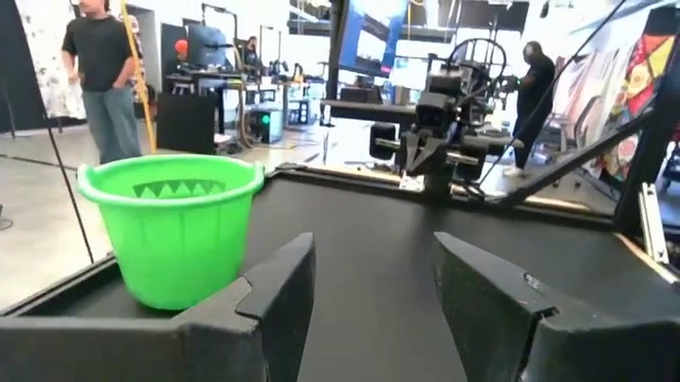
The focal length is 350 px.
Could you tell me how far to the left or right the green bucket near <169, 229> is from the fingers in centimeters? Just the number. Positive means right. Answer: -16.2
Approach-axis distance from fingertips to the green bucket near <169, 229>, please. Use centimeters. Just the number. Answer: 17.4
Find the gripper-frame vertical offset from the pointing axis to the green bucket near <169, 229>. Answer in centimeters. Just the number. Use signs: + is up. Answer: -7.6
